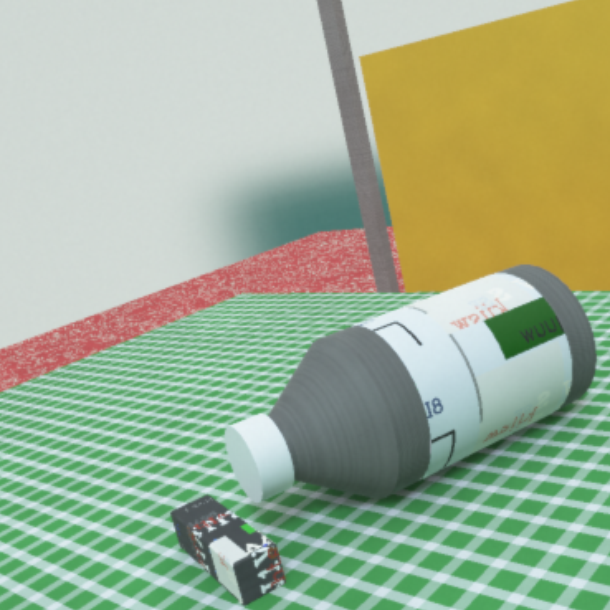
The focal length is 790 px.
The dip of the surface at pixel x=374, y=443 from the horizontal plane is 89°.
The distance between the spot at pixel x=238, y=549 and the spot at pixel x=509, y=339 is 13.0 cm.
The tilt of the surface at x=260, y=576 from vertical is 0°.
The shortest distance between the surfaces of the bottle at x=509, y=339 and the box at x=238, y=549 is 0.8 cm.
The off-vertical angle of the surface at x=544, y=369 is 0°.
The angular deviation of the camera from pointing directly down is 77°.
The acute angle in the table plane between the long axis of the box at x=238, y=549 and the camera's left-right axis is 60°.
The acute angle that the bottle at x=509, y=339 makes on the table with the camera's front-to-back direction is 65°.
